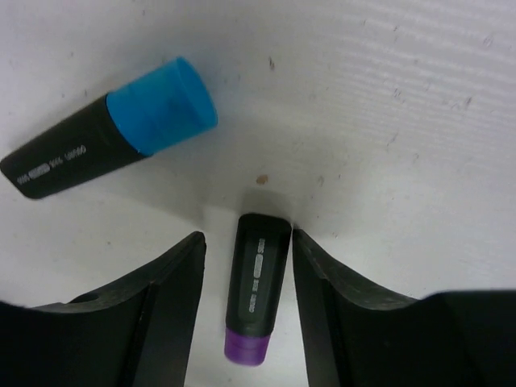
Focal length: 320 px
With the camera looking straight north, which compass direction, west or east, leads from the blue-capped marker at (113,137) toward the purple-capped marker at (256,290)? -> east
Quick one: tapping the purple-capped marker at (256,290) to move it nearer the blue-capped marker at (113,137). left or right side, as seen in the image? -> right
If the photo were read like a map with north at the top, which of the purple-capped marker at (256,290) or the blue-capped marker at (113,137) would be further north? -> the blue-capped marker
